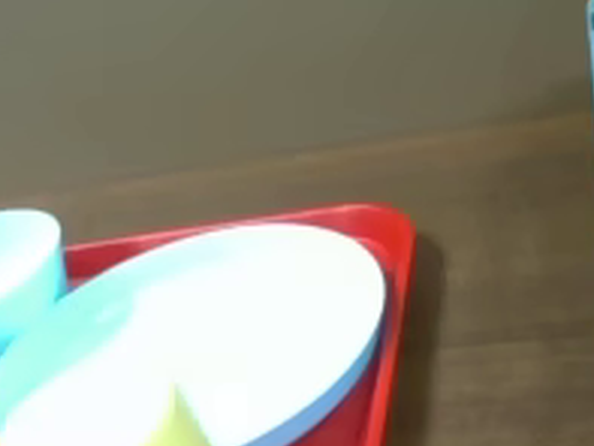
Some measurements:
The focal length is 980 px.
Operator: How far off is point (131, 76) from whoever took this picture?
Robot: about 66 cm
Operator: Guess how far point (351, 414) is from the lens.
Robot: about 41 cm
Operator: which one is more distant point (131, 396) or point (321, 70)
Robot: point (321, 70)
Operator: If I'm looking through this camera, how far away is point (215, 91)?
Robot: about 66 cm
